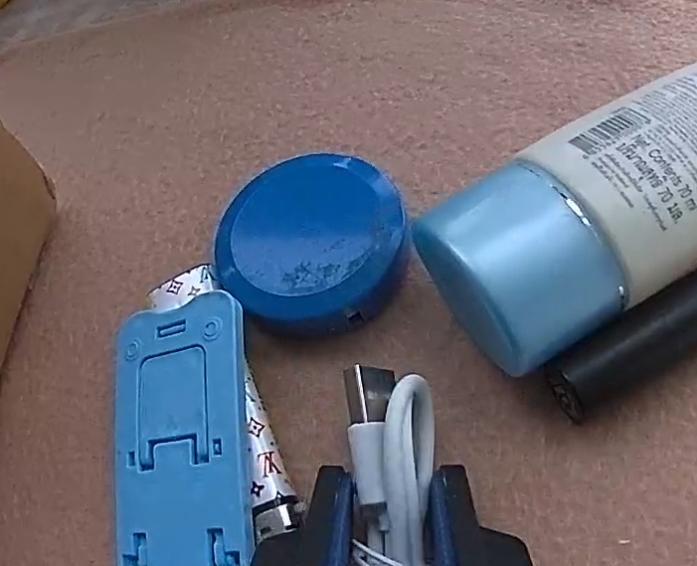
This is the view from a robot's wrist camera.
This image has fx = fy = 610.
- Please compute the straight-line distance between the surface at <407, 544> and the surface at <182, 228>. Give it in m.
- Around 0.113 m
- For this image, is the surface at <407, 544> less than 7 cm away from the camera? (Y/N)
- N
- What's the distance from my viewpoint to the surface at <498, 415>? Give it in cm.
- Around 13.2 cm
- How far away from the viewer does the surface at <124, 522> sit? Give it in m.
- Around 0.128 m
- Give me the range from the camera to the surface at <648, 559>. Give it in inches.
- Around 4.3 in
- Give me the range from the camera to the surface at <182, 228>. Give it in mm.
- Around 178 mm
